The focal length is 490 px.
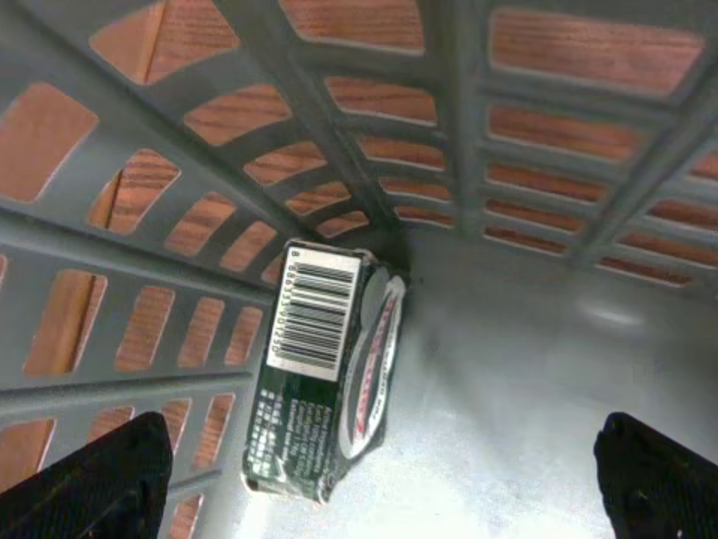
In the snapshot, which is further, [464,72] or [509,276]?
[509,276]

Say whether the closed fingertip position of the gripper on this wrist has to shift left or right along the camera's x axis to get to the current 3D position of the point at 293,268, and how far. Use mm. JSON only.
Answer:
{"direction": "left", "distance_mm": 19}

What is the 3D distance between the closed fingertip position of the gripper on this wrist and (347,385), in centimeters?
2.5

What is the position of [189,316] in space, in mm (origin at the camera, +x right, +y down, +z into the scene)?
(-48, 13, 140)

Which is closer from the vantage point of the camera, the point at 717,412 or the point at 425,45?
the point at 425,45

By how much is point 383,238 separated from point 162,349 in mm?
82

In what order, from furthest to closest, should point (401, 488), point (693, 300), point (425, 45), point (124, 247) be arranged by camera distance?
point (401, 488) > point (693, 300) > point (124, 247) > point (425, 45)

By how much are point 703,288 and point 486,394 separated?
0.075 metres

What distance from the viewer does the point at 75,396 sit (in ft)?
0.366

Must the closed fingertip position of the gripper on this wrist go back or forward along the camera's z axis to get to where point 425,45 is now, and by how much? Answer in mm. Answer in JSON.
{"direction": "back", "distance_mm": 23}

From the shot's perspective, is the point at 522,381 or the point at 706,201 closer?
the point at 706,201

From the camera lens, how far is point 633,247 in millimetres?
125

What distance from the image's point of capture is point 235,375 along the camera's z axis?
168mm

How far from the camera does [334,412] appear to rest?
0.382ft

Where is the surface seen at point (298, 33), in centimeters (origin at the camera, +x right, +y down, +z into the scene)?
(-1.0, -3.8, 7.9)

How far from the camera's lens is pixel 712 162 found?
76 millimetres

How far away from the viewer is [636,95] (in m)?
0.067

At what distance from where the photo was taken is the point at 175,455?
0.494ft

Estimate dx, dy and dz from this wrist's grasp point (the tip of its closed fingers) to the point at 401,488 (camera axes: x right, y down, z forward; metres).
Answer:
(0.012, 0.044, 0.076)

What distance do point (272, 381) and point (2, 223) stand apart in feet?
0.209

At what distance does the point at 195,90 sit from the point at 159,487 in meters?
0.077

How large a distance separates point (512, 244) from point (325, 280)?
0.227 feet

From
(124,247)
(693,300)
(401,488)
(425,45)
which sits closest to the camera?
(425,45)

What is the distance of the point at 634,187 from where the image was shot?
3.67 inches

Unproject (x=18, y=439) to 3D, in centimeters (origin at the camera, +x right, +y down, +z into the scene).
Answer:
(-7.2, 3.6, 10.5)

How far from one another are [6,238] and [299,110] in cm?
5.9

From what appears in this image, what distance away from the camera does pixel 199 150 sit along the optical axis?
0.351 ft
